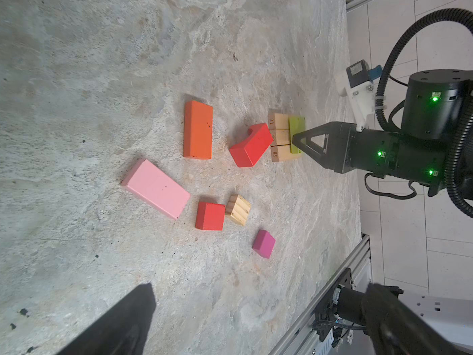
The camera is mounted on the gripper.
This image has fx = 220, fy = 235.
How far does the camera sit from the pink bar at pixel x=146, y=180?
roughly 8.3 inches
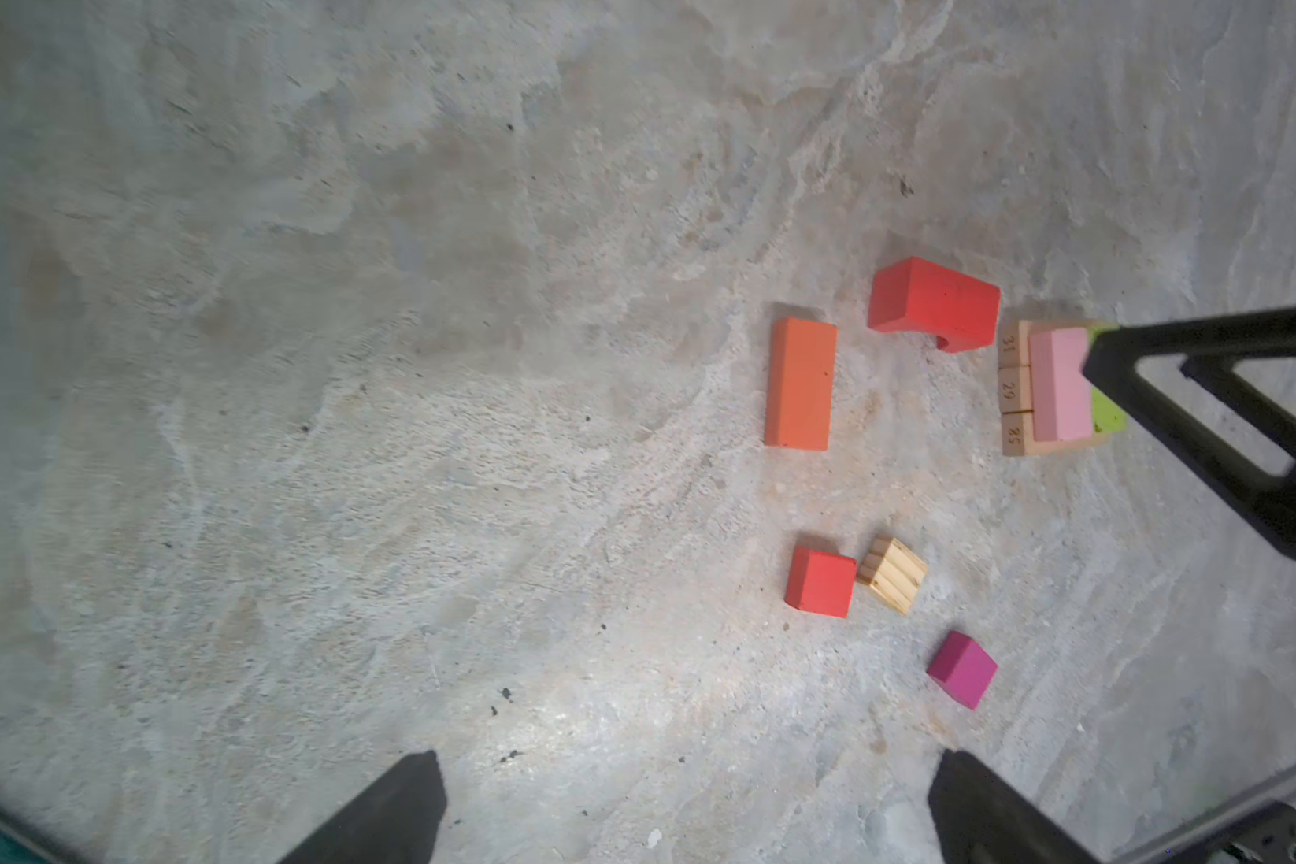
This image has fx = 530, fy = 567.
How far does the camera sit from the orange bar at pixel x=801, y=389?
roughly 10.3 inches
